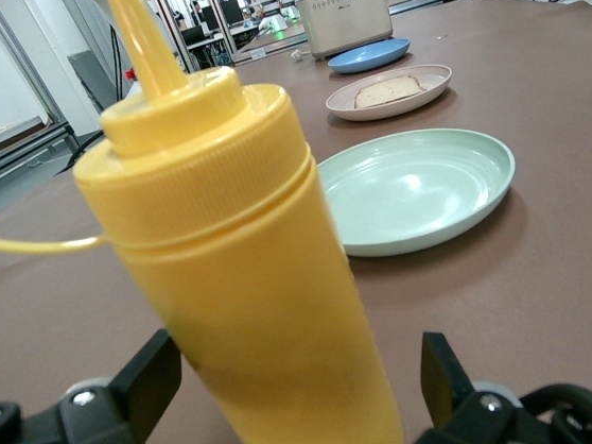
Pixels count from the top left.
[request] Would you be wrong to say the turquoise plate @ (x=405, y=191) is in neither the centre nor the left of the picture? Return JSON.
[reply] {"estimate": "no"}
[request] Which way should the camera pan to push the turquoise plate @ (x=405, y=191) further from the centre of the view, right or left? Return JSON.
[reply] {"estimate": "left"}
